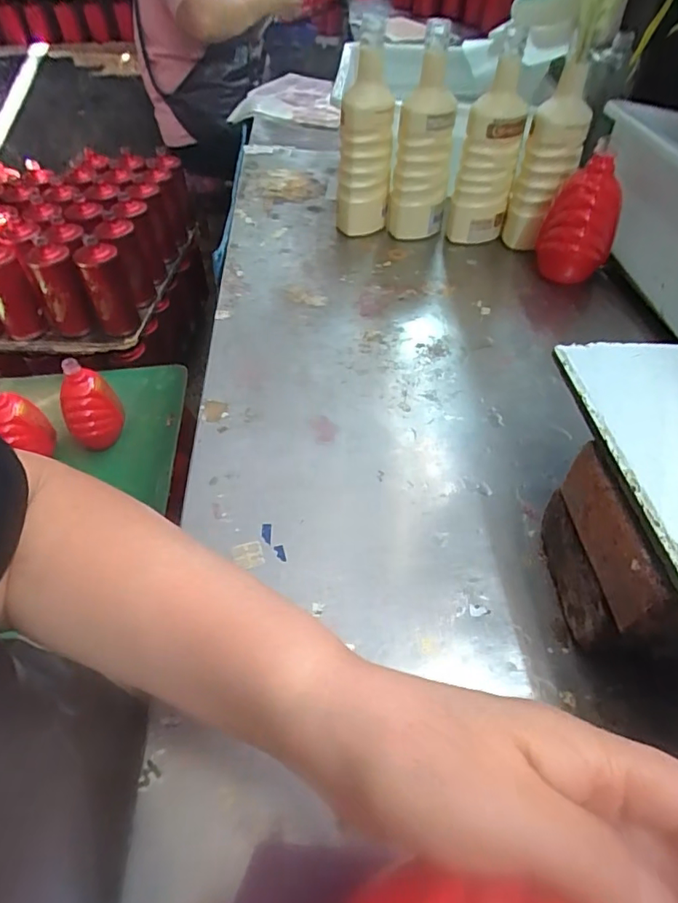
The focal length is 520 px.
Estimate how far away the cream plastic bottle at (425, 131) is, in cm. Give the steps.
Opposite edges: (440, 19), (412, 241)
Real size ≈ 30.8 cm
Size in pixels = √((440 - 412)² + (241 - 19)²) = 224 px
Distance = focal length · real size / size in pixels = 520 · 30.8 / 224 = 71.5 cm
